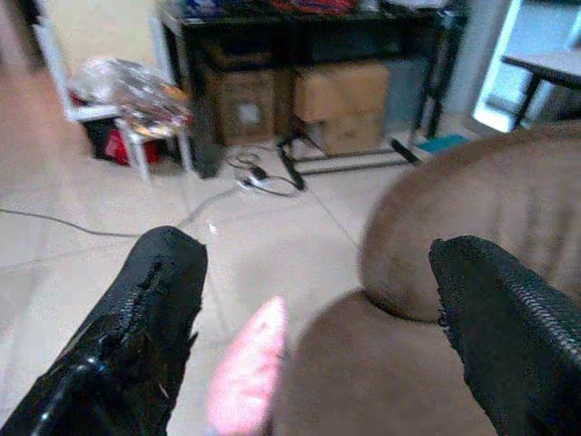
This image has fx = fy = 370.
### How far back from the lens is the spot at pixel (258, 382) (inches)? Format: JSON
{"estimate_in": 23.6}

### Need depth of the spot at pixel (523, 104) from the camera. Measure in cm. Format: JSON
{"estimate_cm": 91.3}

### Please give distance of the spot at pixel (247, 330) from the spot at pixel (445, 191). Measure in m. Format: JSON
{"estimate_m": 0.430}

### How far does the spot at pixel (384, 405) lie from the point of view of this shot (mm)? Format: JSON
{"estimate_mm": 509}

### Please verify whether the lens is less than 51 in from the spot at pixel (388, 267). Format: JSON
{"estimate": true}

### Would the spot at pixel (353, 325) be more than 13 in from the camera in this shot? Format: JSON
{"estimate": true}

